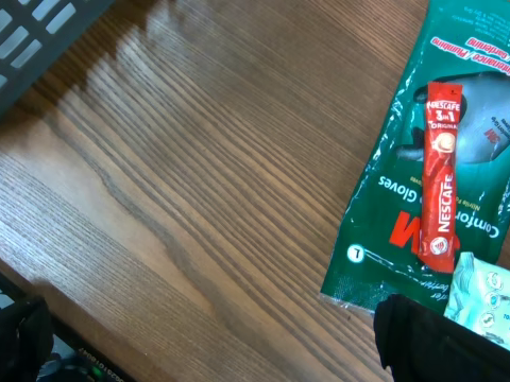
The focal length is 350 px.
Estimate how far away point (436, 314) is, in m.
0.079
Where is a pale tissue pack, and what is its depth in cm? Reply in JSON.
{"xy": [505, 308], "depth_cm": 26.6}
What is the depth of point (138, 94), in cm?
30.2
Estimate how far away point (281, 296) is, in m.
0.296
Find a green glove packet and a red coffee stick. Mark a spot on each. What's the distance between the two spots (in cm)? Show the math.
Green glove packet: pixel (384, 236), depth ≈ 28.2 cm
Red coffee stick: pixel (440, 174), depth ≈ 27.7 cm
Gap across the image ≈ 6.7 cm
Depth gap = 28.2 − 27.7 = 0.5 cm
Distance = √(gap across the image² + depth gap²) = √(6.7² + 0.5²) = 6.7 cm
